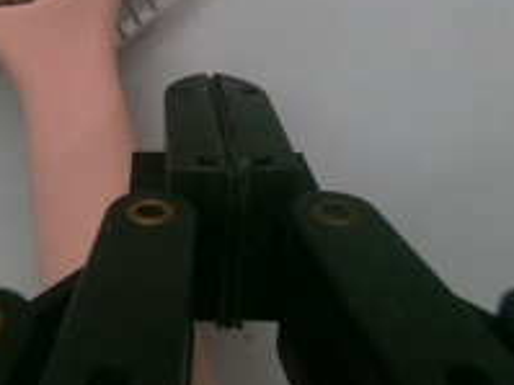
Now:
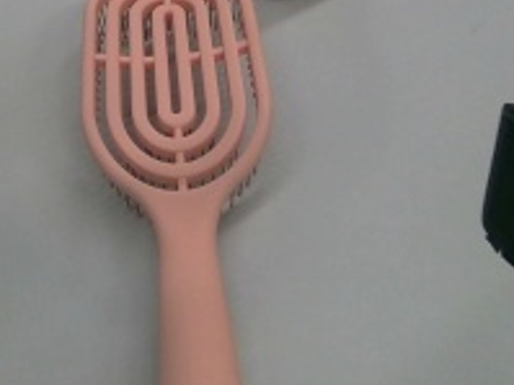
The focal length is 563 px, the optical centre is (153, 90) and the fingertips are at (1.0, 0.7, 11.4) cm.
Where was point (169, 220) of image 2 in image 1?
[23, 54]
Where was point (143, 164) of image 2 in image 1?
out of view
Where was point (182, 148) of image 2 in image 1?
out of view
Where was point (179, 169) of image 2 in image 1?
out of view
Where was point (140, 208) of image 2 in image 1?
out of view
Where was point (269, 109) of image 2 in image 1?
out of view
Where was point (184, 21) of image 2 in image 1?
out of view
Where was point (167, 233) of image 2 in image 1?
[24, 74]
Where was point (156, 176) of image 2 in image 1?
out of view
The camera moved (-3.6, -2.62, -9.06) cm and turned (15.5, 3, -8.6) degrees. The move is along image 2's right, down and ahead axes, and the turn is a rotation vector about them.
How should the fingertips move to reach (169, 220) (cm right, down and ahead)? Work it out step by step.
Same point in image 1: (23, 54)
Lens distortion: small
With the camera's turn undone = (23, 54) rotated by (-15.5, -3, 8.6) degrees = (-15, 186)
Shift in x = -15 − 169 = -184 px
Pixels from centre = -15 − 153 = -168 px
Depth = (focal length × move right − pixels from centre × move ahead) / shift = (563 × (-3.6) − (-168) × (-9.06)) / (-184) = (-2026.8 − 1522.08) / (-184) = -3548.88 / (-184) = 19.3 cm
Right of the camera = (x − centre x) × depth / focal length = (169 − 153) × 19.3 / 563 = 0.5 cm
Down from the camera = (y − centre y) × depth / focal length = (220 − 90) × 19.3 / 563 = 4.5 cm
Offset = (right, down, depth) − fingertips = (0.5, 4.5, 19.3) − (1.0, 0.7, 11.4) = (-0.5, 3.8, 7.9) cm
Between the fingers? no
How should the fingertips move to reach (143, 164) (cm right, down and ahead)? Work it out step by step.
Same point in image 1: out of view, so can't triangulate
Depth ≈ 20.6 cm
Right of the camera = (x − centre x) × depth / focal length = (143 − 153) × 20.6 / 563 = -0.4 cm
Down from the camera = (y − centre y) × depth / focal length = (164 − 90) × 20.6 / 563 = 2.7 cm
Offset = (right, down, depth) − fingertips = (-0.4, 2.7, 20.6) − (1.0, 0.7, 11.4) = (-1.4, 2.0, 9.2) cm
Between the fingers? no
